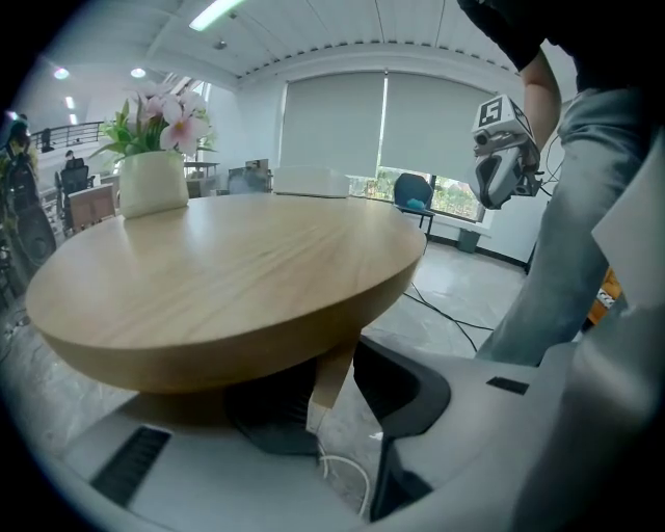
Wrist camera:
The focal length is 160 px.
> Give the depth of the spot at (x=337, y=176) relative to the camera.
0.45 meters
> Out of the spot at (x=462, y=166) and the spot at (x=454, y=264), which is closer in?
the spot at (x=454, y=264)
> Is the spot at (x=384, y=128) farther from the camera than the spot at (x=291, y=194)? Return a boolean.
true
